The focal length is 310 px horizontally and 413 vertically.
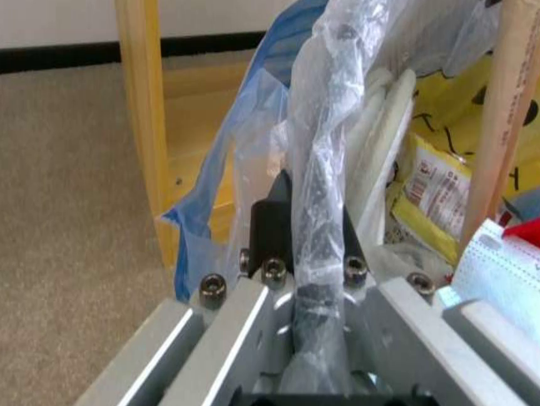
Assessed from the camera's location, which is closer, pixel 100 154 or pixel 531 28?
pixel 531 28

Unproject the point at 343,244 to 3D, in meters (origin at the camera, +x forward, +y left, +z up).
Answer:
(0.102, -0.024, -0.010)

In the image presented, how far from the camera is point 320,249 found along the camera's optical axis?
99mm

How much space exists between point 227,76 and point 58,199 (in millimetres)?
442

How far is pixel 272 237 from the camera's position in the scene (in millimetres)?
111

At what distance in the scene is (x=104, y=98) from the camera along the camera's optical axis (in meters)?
0.824

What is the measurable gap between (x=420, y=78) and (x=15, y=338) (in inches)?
23.11

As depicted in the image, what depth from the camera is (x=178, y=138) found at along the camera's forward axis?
624 millimetres

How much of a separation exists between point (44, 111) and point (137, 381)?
2.934 feet

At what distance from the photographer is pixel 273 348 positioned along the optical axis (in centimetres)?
9.6

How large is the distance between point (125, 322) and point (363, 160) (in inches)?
18.58

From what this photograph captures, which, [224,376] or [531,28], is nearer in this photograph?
[224,376]

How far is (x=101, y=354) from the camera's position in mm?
463

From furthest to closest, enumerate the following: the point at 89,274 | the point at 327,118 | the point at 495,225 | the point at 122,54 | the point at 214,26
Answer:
1. the point at 214,26
2. the point at 122,54
3. the point at 89,274
4. the point at 495,225
5. the point at 327,118

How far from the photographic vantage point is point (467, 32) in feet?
0.511

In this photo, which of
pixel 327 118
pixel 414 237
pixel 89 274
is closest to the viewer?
pixel 327 118

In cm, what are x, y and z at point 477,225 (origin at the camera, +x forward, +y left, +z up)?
(15.7, -10.7, -0.9)

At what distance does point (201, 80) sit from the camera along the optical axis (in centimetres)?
76.0

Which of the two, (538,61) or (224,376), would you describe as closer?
(224,376)

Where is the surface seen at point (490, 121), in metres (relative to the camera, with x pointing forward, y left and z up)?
(0.136, -0.098, 0.027)

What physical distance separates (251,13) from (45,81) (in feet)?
2.131

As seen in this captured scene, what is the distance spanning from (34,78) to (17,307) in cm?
56.7

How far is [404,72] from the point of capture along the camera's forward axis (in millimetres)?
167
